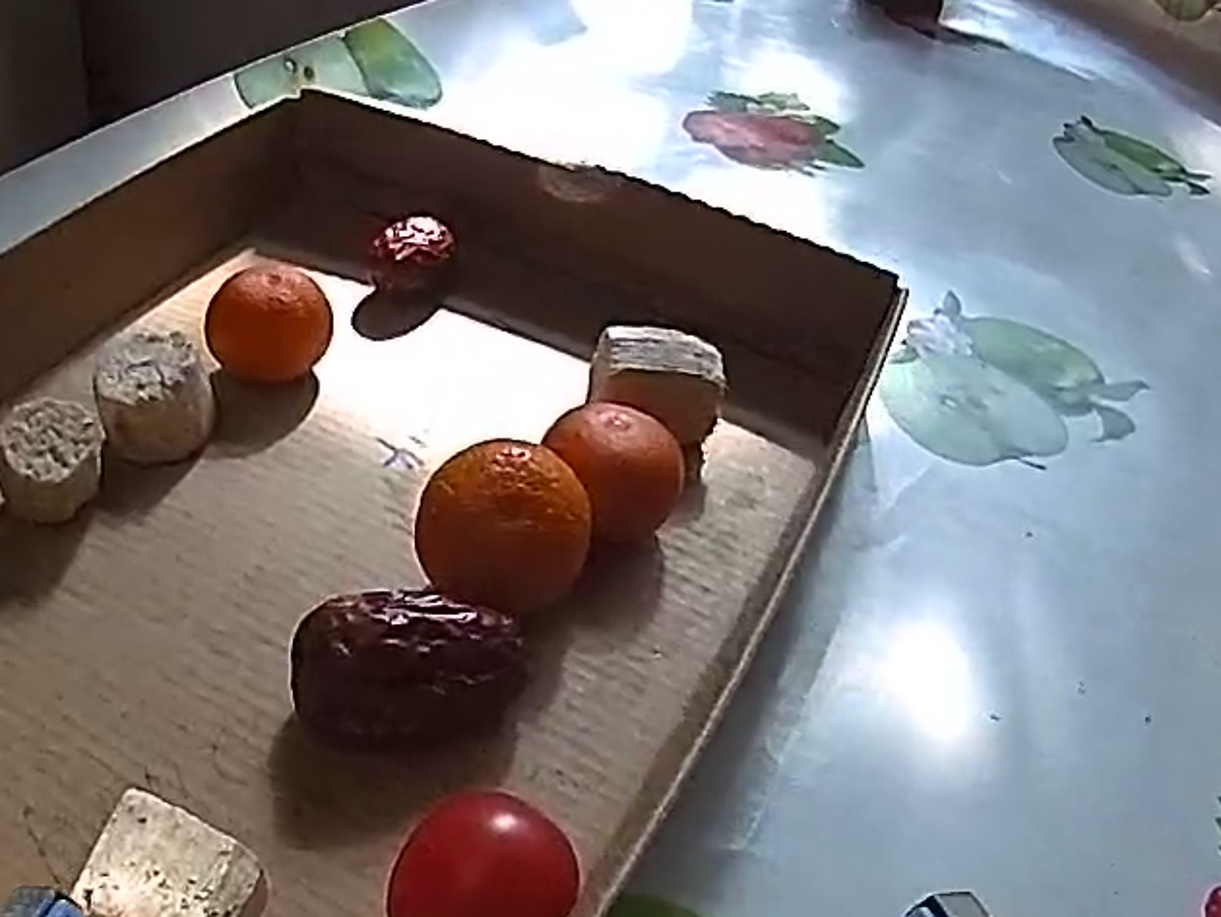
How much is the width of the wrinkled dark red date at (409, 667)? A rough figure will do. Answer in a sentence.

Edge to edge, the wrinkled dark red date at (409, 667) spans 29 mm.

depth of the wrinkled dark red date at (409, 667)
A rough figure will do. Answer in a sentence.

The depth at the wrinkled dark red date at (409, 667) is 212 mm.

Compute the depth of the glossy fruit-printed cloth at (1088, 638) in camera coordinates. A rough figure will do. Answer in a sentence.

Along the camera's viewing axis, the glossy fruit-printed cloth at (1088, 638) is 260 mm out.

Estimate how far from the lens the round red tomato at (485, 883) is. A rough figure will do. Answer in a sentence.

Seen from the camera, the round red tomato at (485, 883) lies at a depth of 179 mm.

